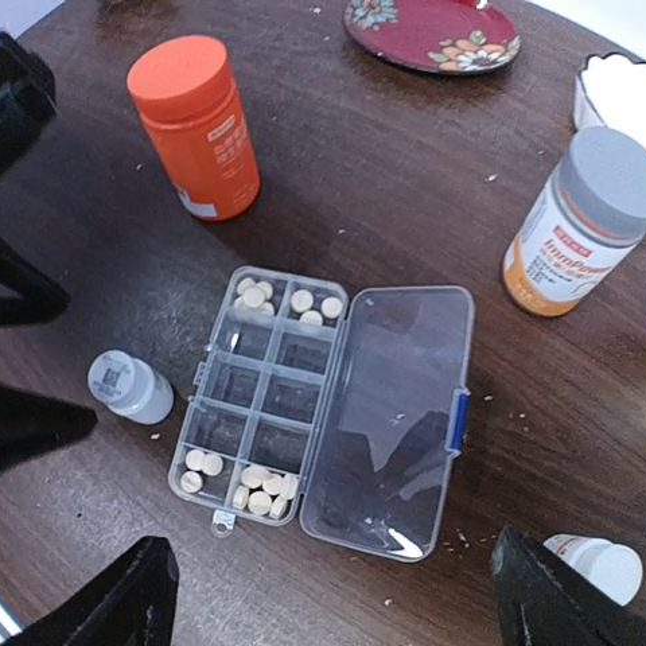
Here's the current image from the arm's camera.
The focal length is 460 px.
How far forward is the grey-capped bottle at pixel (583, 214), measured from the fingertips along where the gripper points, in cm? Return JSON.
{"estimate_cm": 10.8}
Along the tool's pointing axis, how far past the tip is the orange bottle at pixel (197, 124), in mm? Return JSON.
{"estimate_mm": 161}
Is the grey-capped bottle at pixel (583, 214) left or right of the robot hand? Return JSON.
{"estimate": "right"}
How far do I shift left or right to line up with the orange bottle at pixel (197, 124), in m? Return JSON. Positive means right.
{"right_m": -0.065}
